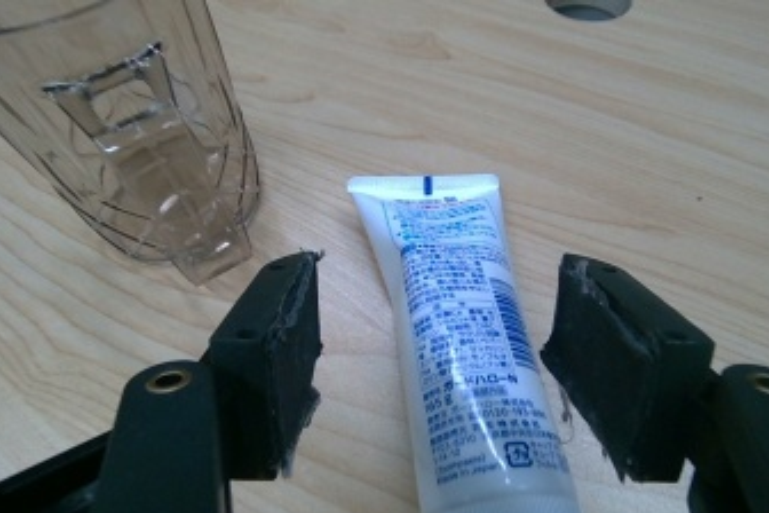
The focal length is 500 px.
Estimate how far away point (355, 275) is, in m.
0.19
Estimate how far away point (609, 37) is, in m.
0.27
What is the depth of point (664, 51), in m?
0.26
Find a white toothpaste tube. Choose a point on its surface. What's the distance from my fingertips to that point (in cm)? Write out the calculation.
Where the fingertips would meet: pixel (436, 303), depth: about 11.2 cm
White toothpaste tube: pixel (497, 498), depth: about 11.2 cm
Forward = object depth - fingertip depth = 11.2 - 11.2 = 0.0 cm
Right of the fingertips: about 1.4 cm
Down from the fingertips: about 4.4 cm
Straight-line distance = sqrt(forward^2 + right^2 + down^2) = sqrt(0.0^2 + 1.4^2 + 4.4^2) = 4.6 cm
